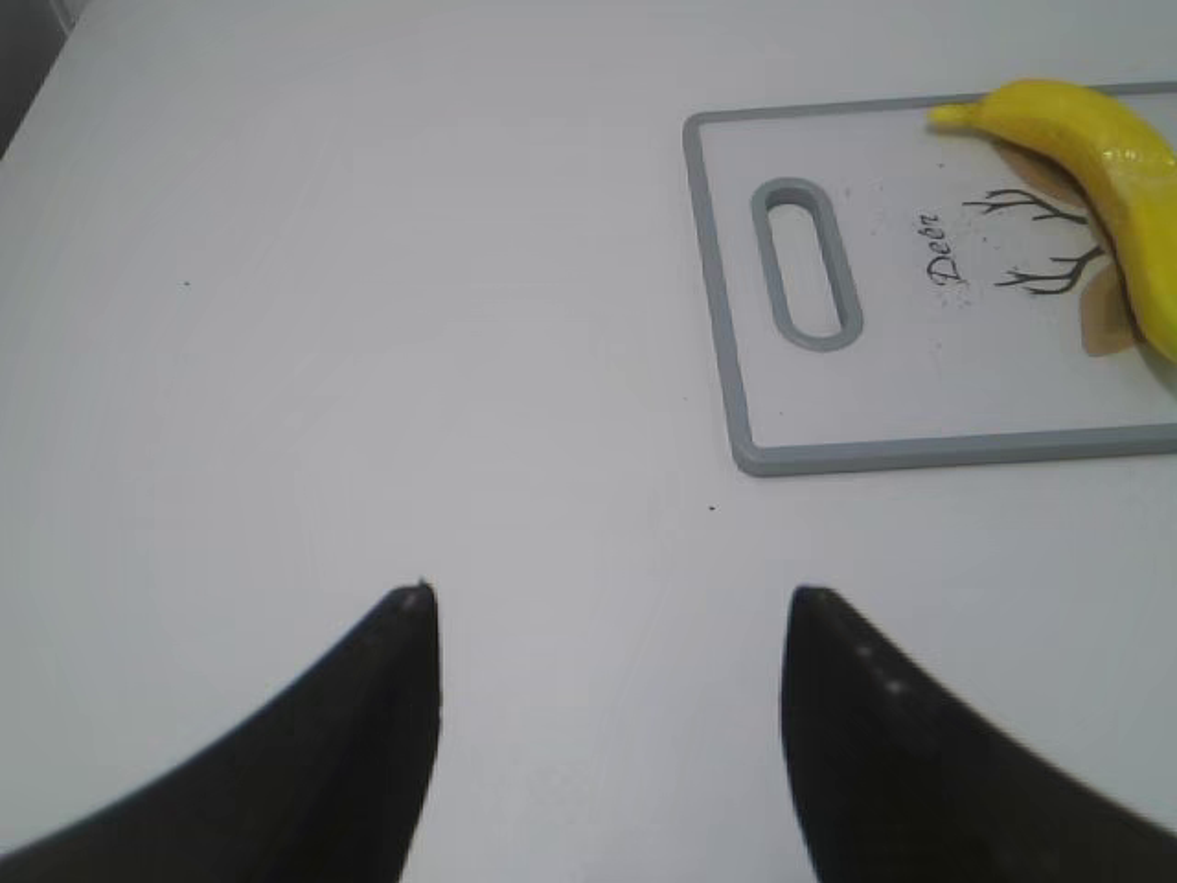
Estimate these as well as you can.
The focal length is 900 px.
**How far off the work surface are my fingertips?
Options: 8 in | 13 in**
8 in

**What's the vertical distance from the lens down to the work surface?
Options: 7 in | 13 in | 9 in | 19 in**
13 in

